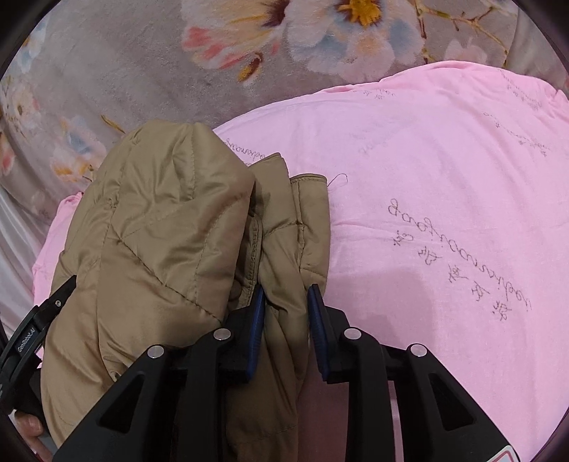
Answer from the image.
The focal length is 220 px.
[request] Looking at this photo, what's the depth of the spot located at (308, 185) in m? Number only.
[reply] 0.145
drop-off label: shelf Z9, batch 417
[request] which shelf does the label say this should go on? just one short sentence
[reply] It should go on shelf Z9.
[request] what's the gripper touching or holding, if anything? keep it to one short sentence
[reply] Its black fingers are up against the olive-brown puffy fabric.
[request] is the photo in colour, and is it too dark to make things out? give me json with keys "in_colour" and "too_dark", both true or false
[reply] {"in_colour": true, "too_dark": false}
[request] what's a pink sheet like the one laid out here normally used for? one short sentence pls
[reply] It's normally used to cover a bed or another surface.
